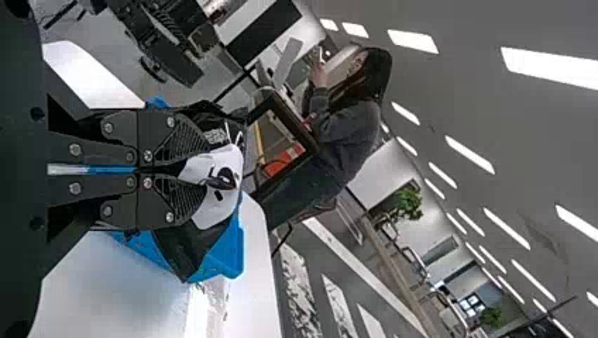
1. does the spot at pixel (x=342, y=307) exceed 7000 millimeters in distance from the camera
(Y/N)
N
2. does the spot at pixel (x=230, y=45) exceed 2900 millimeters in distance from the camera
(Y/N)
Y
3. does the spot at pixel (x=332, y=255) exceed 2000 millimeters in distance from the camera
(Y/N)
Y
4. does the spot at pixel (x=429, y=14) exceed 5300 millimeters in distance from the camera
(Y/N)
N
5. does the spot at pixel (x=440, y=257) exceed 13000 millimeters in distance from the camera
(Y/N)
N
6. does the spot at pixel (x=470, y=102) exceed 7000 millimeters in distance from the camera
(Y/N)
N
